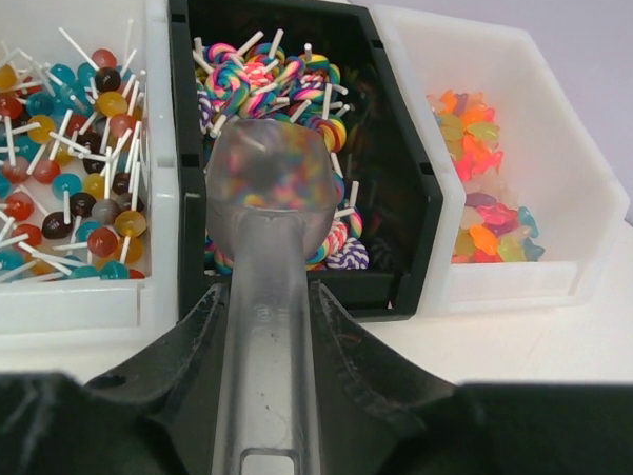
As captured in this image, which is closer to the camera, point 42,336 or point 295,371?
point 295,371

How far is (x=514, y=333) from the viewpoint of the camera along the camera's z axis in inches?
11.56

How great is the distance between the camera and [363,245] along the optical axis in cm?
26.7

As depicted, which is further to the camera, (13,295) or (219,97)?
(219,97)

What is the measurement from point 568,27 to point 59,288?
365 millimetres

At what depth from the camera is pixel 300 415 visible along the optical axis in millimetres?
104

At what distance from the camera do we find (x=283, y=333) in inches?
4.88

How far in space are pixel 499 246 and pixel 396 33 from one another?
0.143m

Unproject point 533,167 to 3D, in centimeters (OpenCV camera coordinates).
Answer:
(14.1, -4.5, 31.1)

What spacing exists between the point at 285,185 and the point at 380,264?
10.1 centimetres

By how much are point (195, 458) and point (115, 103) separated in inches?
8.51

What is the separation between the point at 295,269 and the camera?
5.78 inches

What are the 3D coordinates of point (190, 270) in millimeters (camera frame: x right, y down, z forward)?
(-52, 13, 183)

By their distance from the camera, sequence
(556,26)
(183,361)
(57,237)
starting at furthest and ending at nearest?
(556,26) > (57,237) > (183,361)

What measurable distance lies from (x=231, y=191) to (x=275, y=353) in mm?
72

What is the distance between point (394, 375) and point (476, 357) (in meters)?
0.218

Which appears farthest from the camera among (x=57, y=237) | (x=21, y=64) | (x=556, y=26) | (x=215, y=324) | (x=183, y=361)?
(x=556, y=26)

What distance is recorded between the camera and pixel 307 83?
283 mm

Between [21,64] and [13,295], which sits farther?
[21,64]

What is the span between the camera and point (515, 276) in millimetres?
270

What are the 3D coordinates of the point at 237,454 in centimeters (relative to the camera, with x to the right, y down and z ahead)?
(-1.7, 4.6, 9.5)

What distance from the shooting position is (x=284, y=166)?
0.176 metres

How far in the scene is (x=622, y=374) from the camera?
30.4 cm
